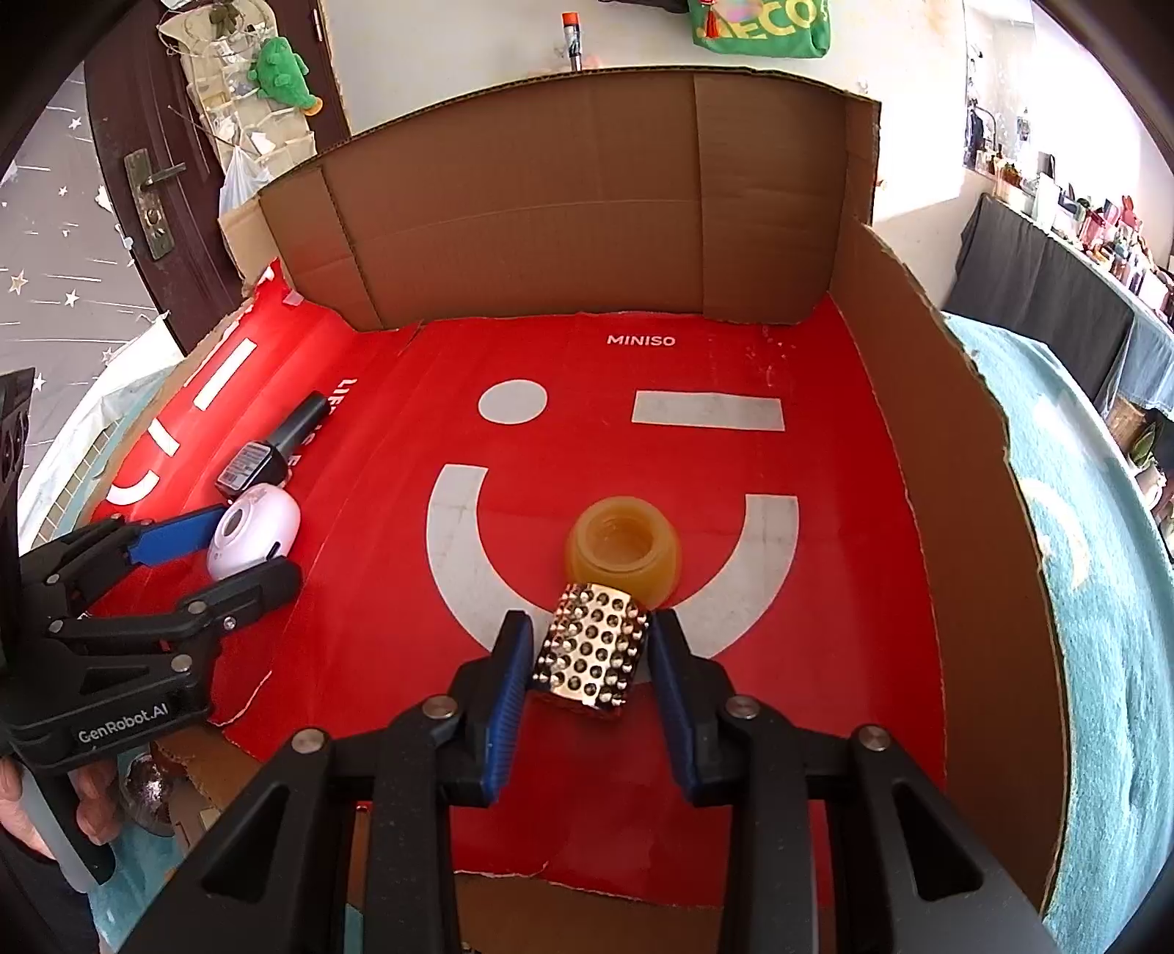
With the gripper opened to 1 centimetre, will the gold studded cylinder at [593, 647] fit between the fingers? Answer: No
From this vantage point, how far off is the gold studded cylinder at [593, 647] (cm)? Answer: The distance between the camera and the gold studded cylinder at [593, 647] comes out to 10.7 centimetres.
